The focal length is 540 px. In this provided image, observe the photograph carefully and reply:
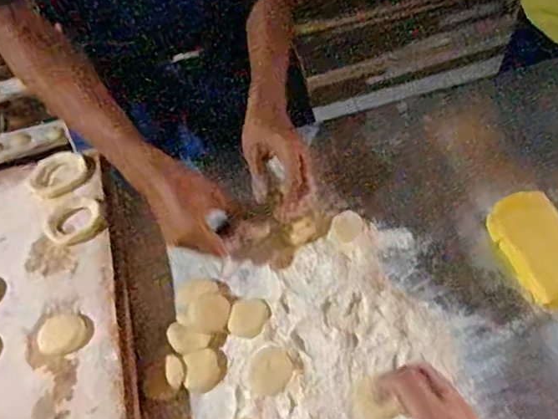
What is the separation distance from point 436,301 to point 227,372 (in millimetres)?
242

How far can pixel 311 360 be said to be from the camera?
587mm

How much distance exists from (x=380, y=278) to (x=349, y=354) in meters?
0.094

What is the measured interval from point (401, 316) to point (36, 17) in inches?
20.80

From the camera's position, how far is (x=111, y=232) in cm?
67.3

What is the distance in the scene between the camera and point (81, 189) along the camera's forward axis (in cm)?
69.2

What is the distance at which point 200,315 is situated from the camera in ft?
2.034

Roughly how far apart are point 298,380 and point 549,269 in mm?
303

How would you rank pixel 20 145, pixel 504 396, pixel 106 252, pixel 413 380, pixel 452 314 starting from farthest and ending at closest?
1. pixel 20 145
2. pixel 106 252
3. pixel 452 314
4. pixel 504 396
5. pixel 413 380

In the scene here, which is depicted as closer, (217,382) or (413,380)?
(413,380)

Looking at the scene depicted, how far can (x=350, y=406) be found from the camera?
560 millimetres

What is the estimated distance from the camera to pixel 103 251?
0.653 metres

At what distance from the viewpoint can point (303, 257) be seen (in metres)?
0.661

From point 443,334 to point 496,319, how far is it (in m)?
0.065

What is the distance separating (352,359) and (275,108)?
0.316 meters

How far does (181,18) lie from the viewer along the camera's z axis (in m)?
0.713

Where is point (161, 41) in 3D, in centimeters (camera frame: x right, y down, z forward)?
(-14.7, -21.6, 71.7)

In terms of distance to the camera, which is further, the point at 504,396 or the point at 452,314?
the point at 452,314

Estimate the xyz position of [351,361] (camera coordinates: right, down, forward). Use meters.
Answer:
(0.079, 0.163, 0.584)

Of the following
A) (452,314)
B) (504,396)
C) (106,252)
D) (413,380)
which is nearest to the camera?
(413,380)

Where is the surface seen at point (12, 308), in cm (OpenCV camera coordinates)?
(-27.4, 10.2, 62.4)

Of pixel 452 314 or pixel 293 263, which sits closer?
pixel 452 314

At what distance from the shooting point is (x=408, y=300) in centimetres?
60.6
